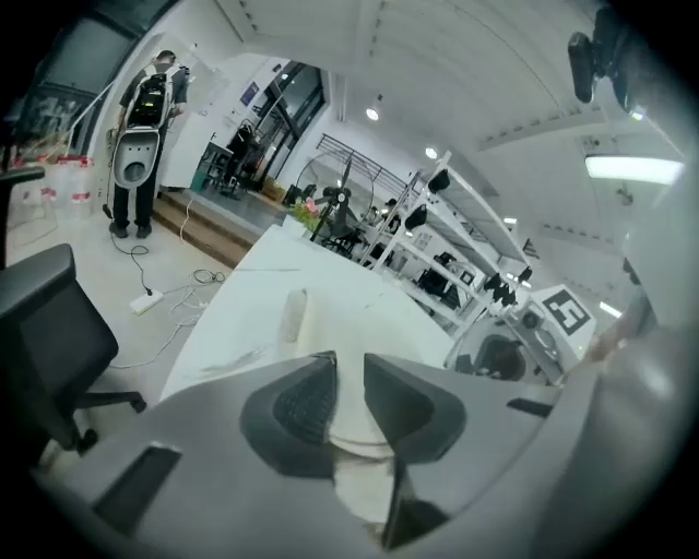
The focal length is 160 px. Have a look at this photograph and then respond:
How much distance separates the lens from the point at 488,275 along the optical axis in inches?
83.38

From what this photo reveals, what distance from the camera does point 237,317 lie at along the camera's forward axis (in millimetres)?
163

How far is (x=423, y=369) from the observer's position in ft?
0.248

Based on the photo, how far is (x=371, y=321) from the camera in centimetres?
34.2

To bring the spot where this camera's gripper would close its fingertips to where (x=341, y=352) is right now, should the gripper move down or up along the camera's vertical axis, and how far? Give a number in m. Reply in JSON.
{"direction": "down", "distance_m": 0.049}

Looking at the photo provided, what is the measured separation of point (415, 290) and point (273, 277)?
1.717 m

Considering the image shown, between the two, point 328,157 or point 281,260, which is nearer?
point 281,260

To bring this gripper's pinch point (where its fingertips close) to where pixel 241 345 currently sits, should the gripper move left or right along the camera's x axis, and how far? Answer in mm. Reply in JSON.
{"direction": "left", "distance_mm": 112}

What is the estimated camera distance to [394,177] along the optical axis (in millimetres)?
6347

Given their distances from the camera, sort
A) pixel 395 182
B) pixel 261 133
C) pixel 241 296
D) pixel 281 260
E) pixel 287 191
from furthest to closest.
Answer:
pixel 395 182 → pixel 287 191 → pixel 261 133 → pixel 281 260 → pixel 241 296

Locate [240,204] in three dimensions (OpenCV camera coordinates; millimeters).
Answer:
(-1847, -1224, 2405)

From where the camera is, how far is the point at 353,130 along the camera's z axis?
221.48 inches

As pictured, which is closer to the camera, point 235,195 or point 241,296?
point 241,296

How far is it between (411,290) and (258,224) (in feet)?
7.024

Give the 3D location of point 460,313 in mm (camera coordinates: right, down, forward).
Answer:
(1885, 643, 2446)

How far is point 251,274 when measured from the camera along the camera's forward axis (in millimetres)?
251

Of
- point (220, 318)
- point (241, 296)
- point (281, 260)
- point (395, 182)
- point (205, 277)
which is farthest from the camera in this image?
point (395, 182)

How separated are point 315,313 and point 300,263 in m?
0.199

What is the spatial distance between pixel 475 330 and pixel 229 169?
4.489 meters

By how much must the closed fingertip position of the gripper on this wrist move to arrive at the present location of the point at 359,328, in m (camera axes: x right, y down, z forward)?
(0.012, 0.042, 0.182)

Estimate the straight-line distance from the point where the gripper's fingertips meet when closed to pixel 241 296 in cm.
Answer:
17.4

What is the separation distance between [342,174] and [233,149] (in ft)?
9.895

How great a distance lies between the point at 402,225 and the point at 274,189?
202.29 inches

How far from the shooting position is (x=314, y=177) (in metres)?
1.207

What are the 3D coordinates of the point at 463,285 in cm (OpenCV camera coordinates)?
(130.1, 10.8, 165.0)

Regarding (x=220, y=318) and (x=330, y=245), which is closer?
(x=220, y=318)

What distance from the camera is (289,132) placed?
427.9 cm
